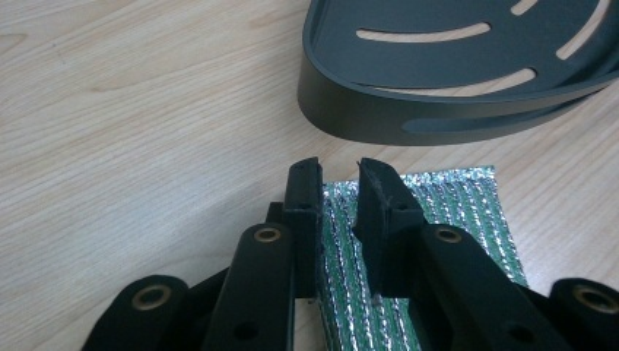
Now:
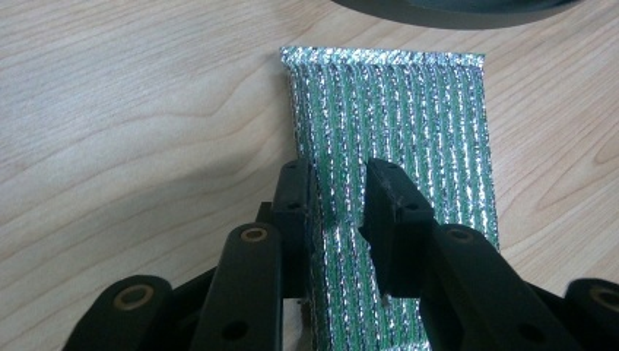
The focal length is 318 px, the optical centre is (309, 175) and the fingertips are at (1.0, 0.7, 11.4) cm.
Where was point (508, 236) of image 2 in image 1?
out of view
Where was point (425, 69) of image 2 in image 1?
[433, 189]
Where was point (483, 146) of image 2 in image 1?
[513, 260]
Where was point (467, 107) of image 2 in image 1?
[485, 221]
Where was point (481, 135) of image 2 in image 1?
[506, 248]
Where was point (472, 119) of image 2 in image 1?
[492, 232]
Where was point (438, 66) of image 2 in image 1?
[447, 184]
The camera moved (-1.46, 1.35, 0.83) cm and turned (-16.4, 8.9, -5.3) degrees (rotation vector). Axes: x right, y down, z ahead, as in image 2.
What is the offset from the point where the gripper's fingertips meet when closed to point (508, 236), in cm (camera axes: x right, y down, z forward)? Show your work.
Match in image 1: out of view, so can't triangulate
Depth ≈ 15.9 cm
Right of the camera ≈ 10.1 cm
Down from the camera ≈ 3.0 cm
Offset = (right, down, depth) - fingertips = (10.1, 3.0, 15.9) - (1.0, 0.7, 11.4) = (9.1, 2.3, 4.5) cm
Is that point where the fingertips would close? no
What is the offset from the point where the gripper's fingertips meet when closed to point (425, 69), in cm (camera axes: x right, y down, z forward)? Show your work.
Match in image 1: (433, 189)
Lens distortion: small
With the camera's turn undone = (433, 189) rotated by (16.4, -8.9, 5.3) degrees = (383, 107)
Disparity in x = 383 - 425 = -42 px
Pixels from centre = 383 - 309 = 74 px
Depth = (focal length · move right - pixels from centre · move ahead) / disparity = (318 · (-1.46) - 74 · 0.83) / (-42) = (-464.28 - 61.42) / (-42) = -525.7 / (-42) = 12.5 cm
Right of the camera = (x - centre x) · depth / focal length = (425 - 309) · 12.5 / 318 = 4.6 cm
Down from the camera = (y - centre y) · depth / focal length = (69 - 175) · 12.5 / 318 = -4.2 cm
Offset = (right, down, depth) - fingertips = (4.6, -4.2, 12.5) - (1.0, 0.7, 11.4) = (3.6, -4.9, 1.1) cm
Is that point where the fingertips would close? no
